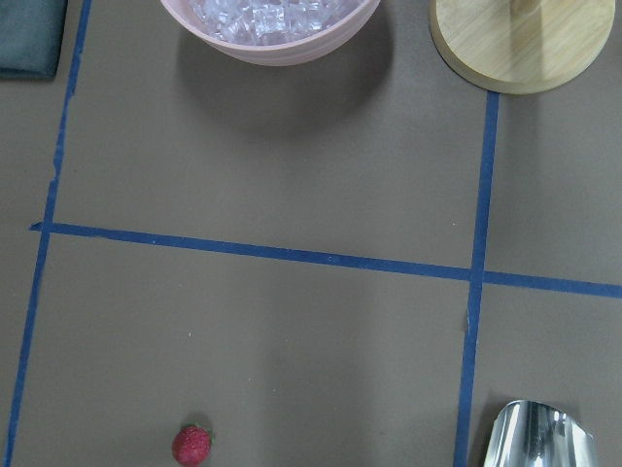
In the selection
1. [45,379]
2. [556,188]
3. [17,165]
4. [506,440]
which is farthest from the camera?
[17,165]

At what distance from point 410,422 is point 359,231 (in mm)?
164

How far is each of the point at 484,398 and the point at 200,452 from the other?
0.776ft

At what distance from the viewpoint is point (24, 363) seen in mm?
423

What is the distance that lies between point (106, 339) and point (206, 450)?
5.39 inches

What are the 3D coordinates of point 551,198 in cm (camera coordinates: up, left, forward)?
(2.7, -19.8, 37.1)

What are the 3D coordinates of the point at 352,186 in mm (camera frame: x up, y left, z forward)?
(40, -35, 396)

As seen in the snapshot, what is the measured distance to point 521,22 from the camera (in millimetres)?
374

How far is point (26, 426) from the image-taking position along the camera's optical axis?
1.366 feet

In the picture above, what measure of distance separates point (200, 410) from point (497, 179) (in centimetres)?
32.4

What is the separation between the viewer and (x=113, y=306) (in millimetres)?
416

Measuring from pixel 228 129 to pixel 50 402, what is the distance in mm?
302

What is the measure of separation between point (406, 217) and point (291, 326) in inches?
5.41

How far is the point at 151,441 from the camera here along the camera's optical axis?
1.307 ft

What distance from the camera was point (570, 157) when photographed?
372 mm

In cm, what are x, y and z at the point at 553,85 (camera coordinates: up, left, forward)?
(12.3, -20.1, 37.4)

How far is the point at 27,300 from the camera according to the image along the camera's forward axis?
429 millimetres

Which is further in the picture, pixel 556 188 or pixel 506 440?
pixel 556 188

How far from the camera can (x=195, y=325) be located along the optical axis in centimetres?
40.3

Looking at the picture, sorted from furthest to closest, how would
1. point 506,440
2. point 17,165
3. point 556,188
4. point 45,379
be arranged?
point 17,165 > point 45,379 > point 556,188 > point 506,440

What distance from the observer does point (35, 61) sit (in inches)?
17.15

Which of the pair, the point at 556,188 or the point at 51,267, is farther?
the point at 51,267
